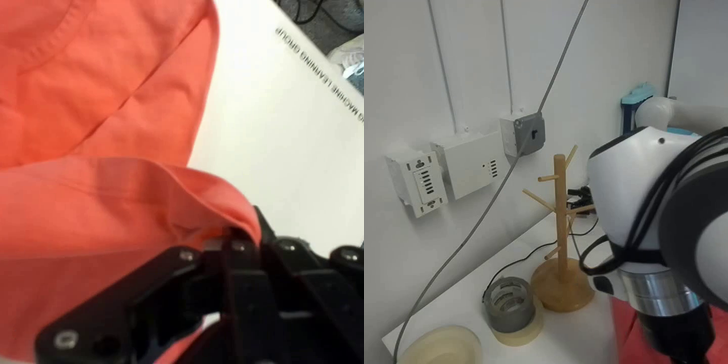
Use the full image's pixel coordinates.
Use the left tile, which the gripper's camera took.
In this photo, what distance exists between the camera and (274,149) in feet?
1.067

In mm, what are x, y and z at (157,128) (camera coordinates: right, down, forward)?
(-18, -38, 265)

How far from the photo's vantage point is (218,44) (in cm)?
30.6

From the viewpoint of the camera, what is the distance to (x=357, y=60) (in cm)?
119.5

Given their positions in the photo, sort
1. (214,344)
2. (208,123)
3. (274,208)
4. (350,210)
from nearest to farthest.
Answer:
1. (214,344)
2. (208,123)
3. (274,208)
4. (350,210)

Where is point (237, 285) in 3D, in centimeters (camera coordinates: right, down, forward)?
(1.5, 2.7, 9.9)

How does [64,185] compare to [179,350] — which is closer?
[179,350]

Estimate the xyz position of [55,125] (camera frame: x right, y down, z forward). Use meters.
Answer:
(-0.089, -0.040, 0.258)

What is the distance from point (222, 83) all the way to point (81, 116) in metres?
0.119

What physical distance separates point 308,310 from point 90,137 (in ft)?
0.649

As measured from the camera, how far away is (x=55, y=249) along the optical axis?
0.161 metres

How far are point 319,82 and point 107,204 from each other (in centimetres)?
25.3

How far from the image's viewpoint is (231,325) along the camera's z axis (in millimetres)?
84

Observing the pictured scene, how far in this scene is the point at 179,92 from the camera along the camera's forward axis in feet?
0.889

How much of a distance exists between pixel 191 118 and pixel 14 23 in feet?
0.452

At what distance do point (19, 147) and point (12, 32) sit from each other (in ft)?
0.262

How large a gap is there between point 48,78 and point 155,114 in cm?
7.8

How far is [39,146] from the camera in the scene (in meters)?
0.255

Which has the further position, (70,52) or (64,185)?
(70,52)

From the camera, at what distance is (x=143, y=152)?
0.261m

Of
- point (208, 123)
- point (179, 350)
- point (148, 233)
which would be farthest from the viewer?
point (208, 123)

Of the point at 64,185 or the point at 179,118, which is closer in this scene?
the point at 64,185

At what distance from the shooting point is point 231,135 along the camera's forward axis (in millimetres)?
312
